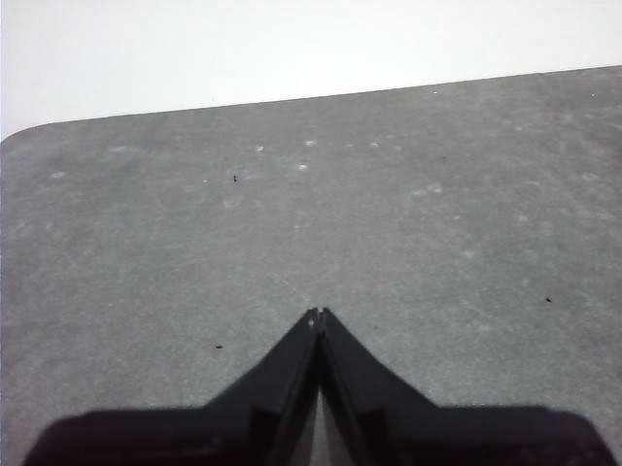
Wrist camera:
1. How far from the spot at pixel (504, 176) is the spot at pixel (395, 302)?
A: 0.221 m B: 0.982 m C: 0.465 m D: 0.105 m
A
2. The spot at pixel (266, 389) and the spot at pixel (234, 371): distance?
A: 0.190 m B: 0.345 m C: 0.058 m D: 0.105 m
A
3. Would you say the spot at pixel (583, 262) or the spot at pixel (504, 176) is farther from the camera?
A: the spot at pixel (504, 176) B: the spot at pixel (583, 262)
A
